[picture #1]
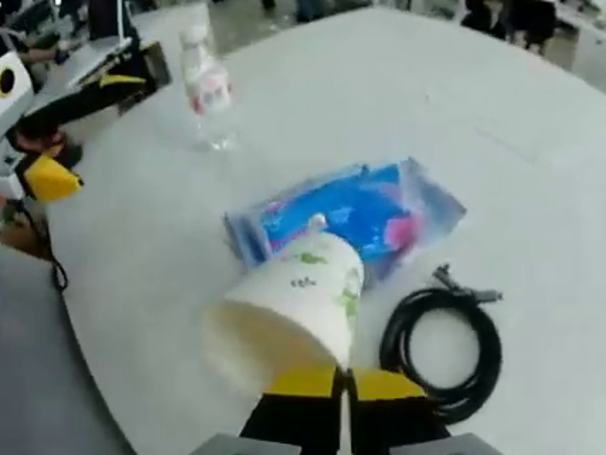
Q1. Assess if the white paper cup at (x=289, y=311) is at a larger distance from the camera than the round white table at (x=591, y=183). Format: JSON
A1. {"value": false}

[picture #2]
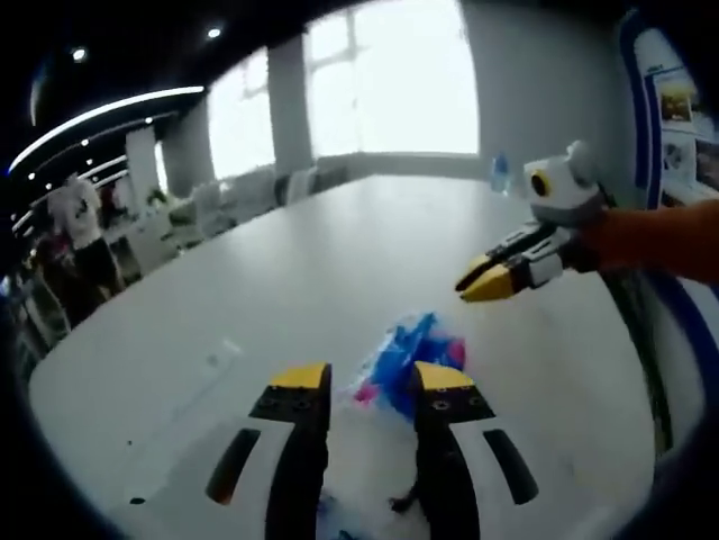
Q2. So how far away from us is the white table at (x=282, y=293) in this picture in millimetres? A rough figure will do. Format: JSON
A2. {"value_mm": 411}

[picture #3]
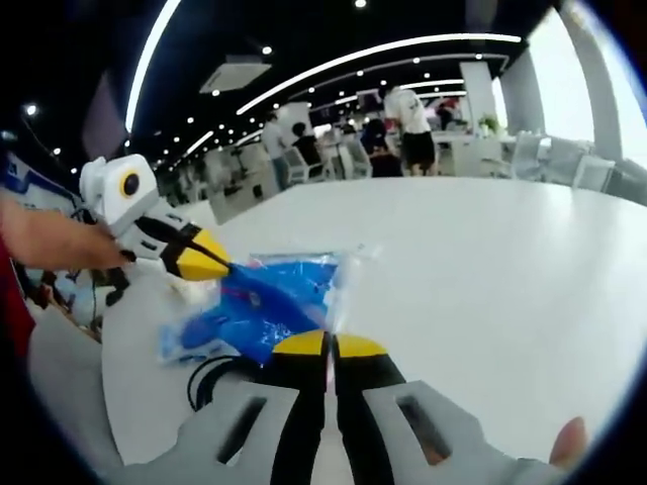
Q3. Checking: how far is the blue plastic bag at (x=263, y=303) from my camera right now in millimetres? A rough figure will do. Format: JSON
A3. {"value_mm": 163}

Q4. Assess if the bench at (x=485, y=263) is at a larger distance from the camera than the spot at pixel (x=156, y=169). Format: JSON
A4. {"value": false}

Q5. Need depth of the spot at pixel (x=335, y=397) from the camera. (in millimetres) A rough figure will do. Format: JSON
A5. {"value_mm": 172}

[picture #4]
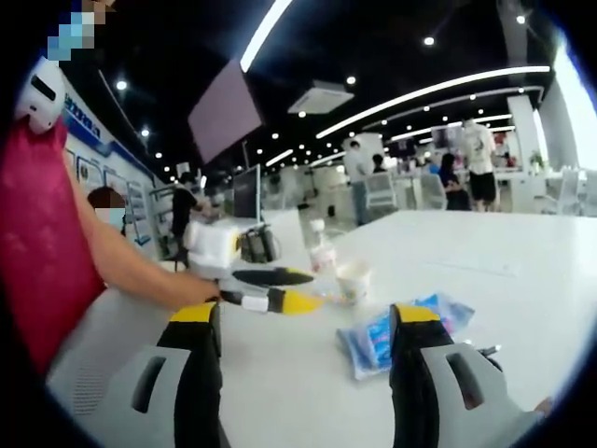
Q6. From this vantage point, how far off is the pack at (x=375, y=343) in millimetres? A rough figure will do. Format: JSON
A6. {"value_mm": 216}

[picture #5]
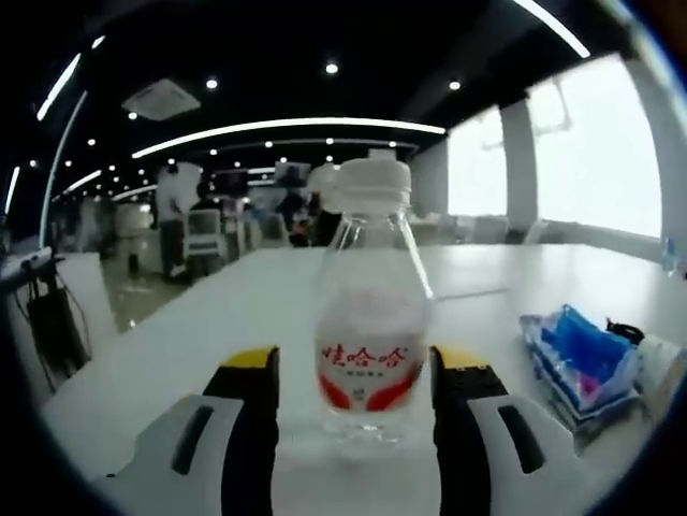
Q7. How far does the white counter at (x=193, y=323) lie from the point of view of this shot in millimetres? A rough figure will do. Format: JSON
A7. {"value_mm": 273}

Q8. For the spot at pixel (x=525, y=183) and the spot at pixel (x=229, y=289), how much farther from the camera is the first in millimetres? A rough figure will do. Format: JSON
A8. {"value_mm": 1817}

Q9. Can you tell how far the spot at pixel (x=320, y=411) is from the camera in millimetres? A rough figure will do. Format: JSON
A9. {"value_mm": 151}

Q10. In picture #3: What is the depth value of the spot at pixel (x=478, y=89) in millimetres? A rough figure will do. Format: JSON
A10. {"value_mm": 3127}

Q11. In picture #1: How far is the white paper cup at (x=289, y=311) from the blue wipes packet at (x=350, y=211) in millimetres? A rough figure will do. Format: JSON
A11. {"value_mm": 166}

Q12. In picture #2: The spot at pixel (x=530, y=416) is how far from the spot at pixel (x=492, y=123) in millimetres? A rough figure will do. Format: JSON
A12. {"value_mm": 2036}

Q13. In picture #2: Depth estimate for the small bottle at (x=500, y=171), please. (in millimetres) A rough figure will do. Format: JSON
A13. {"value_mm": 1085}

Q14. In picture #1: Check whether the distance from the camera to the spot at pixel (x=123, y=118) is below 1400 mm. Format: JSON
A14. {"value": true}

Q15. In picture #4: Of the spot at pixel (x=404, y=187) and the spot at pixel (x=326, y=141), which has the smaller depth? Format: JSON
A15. {"value": "spot at pixel (x=404, y=187)"}

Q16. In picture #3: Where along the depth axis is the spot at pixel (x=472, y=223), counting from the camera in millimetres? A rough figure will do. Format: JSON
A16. {"value_mm": 400}

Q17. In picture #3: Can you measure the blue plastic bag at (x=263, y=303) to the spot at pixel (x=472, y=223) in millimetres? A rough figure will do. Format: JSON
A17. {"value_mm": 451}

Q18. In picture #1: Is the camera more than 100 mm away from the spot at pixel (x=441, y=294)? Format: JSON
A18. {"value": true}

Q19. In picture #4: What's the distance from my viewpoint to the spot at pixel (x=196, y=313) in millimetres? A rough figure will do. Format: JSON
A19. {"value_mm": 92}

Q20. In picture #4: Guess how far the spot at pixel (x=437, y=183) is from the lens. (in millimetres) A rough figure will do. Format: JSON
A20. {"value_mm": 2039}

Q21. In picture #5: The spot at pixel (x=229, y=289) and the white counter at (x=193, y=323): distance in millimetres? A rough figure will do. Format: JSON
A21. {"value_mm": 160}

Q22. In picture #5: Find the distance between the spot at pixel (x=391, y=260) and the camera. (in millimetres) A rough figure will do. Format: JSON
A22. {"value_mm": 86}

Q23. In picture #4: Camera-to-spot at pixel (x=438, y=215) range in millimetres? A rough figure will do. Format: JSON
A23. {"value_mm": 852}

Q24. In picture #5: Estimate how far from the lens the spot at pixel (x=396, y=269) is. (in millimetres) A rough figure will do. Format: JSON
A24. {"value_mm": 86}

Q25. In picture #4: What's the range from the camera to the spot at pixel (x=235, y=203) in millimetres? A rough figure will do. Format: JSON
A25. {"value_mm": 1016}

